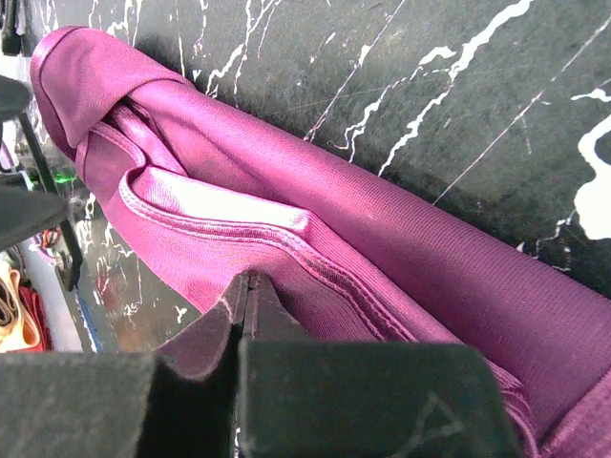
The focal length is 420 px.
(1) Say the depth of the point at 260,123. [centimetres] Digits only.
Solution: 13.2
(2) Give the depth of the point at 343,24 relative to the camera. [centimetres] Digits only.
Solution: 11.0
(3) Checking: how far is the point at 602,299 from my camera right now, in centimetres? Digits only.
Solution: 8.0
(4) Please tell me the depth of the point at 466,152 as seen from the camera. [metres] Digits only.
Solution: 0.094
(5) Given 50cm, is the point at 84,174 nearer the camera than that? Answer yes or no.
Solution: Yes.
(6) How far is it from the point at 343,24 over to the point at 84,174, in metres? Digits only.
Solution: 0.177
